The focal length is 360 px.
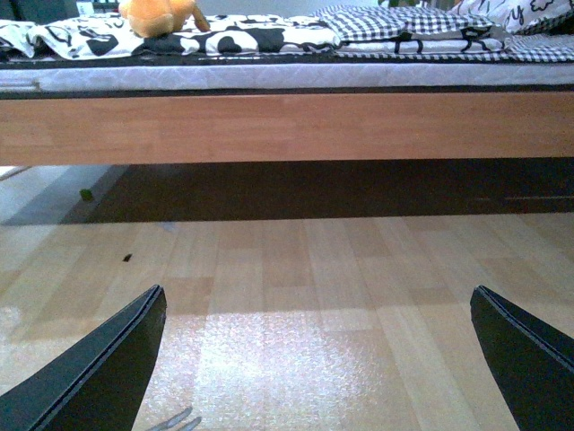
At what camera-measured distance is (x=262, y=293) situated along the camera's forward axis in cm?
90.2

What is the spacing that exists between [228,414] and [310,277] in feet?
1.335

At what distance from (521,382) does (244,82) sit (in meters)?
0.876

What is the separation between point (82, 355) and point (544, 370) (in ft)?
0.318

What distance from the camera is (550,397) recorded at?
0.075 meters

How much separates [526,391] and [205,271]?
0.936 meters

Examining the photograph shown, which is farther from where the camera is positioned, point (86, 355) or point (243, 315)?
point (243, 315)

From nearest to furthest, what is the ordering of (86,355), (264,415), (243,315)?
(86,355) → (264,415) → (243,315)

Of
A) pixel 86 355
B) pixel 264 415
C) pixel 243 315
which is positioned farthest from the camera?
pixel 243 315

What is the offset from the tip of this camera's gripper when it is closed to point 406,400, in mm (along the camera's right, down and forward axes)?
(210, 307, 542)

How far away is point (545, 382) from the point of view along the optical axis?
7.6 centimetres

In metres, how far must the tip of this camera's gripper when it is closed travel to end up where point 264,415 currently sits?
0.621

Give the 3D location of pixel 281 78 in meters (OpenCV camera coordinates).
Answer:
(-0.014, -0.340, 0.861)

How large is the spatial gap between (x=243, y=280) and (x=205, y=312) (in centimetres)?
13.6

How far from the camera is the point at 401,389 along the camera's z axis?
2.182ft

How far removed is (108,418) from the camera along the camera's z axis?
2.94 inches

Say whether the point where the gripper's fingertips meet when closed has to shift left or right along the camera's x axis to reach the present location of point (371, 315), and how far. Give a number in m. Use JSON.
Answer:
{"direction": "right", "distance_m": 0.191}

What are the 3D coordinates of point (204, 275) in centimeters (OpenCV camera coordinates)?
(-21.9, 15.0, 95.6)

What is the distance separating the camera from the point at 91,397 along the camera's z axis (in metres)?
0.069

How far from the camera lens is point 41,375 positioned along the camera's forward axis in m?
0.067

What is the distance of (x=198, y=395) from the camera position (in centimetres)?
66.0

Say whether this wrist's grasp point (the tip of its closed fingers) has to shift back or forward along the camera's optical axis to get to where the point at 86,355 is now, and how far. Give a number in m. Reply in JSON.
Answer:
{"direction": "back", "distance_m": 0.029}

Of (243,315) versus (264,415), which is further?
(243,315)

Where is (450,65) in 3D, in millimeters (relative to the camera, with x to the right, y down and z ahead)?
(401, -378, 867)

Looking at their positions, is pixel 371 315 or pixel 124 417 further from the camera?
pixel 371 315

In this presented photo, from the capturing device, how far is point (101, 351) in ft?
0.239

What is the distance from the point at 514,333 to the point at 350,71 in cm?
87.3
